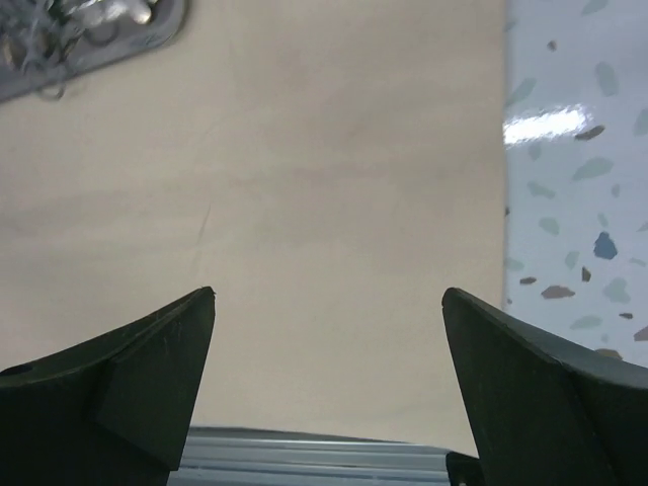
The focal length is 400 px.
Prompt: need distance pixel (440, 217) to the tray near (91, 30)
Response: 25.1 cm

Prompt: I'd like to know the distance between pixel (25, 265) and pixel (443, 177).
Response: 39.5 cm

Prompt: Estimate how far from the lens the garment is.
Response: No garment visible

